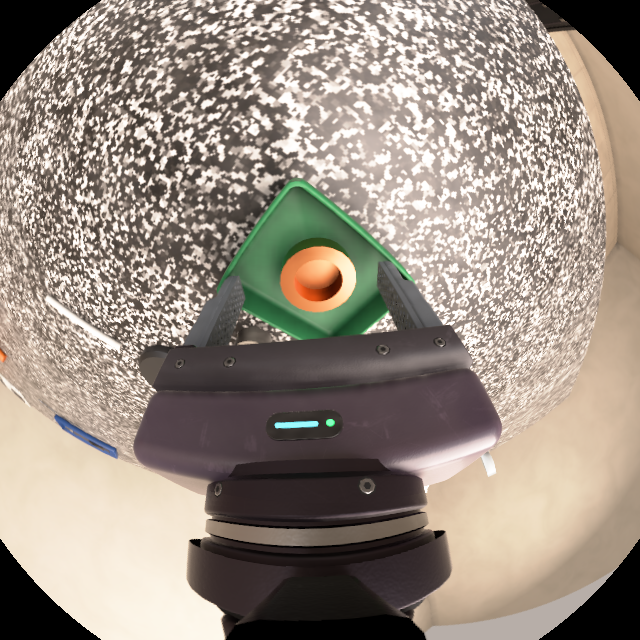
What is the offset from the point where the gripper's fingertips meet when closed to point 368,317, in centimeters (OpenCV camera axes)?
(4.9, 2.6, 3.6)

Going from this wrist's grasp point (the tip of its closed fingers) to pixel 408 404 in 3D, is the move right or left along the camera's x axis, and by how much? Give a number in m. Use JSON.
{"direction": "right", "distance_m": 0.031}

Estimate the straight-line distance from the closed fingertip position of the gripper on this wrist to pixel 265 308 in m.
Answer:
0.049

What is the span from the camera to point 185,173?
124 millimetres

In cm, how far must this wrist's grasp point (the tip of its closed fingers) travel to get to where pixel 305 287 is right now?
3.1

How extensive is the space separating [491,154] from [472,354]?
26.3 cm

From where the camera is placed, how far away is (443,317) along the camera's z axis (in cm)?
23.4

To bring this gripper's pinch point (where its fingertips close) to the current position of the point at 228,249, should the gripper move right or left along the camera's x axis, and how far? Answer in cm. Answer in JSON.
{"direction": "left", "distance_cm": 6.4}

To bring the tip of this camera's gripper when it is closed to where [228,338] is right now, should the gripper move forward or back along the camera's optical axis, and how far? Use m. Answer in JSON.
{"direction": "back", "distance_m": 0.032}

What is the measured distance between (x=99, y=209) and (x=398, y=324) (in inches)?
9.98

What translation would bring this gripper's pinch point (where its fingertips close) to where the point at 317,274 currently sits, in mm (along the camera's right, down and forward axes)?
(6, -8, 24)

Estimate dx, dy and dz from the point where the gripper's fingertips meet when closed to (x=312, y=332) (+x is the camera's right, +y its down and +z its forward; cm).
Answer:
(0.1, 4.0, 5.1)

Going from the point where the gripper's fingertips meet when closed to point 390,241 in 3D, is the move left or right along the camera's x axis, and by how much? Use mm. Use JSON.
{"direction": "right", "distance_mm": 64}

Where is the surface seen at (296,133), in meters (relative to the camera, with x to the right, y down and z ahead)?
(-0.015, -0.121, 0.118)

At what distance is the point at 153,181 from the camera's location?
0.121m

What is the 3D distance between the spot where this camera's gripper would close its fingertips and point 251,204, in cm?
6.9

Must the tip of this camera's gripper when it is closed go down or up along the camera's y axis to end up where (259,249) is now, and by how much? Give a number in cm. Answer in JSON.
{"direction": "up", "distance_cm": 2.5}

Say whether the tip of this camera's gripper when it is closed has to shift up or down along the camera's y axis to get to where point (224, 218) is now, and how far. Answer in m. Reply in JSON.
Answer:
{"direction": "up", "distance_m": 0.046}

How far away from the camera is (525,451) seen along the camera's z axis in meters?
1.269

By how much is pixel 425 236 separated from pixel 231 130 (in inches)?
6.62
